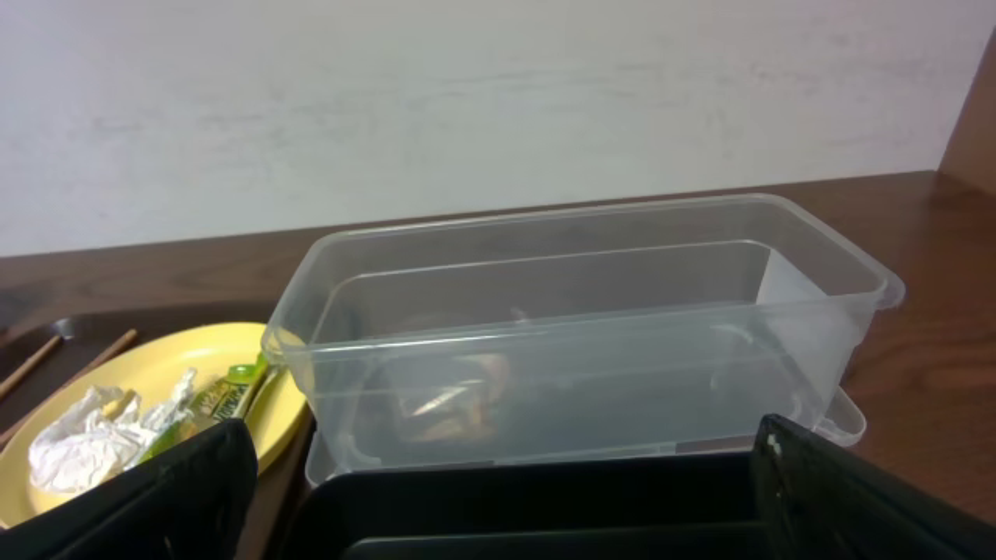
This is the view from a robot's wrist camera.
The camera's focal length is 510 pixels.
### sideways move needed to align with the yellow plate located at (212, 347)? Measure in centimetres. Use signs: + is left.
+23

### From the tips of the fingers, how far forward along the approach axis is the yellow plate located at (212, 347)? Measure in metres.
0.27

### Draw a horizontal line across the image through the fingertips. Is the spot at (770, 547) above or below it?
below

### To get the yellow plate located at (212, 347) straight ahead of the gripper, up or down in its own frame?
down

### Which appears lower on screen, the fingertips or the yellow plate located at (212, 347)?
the fingertips

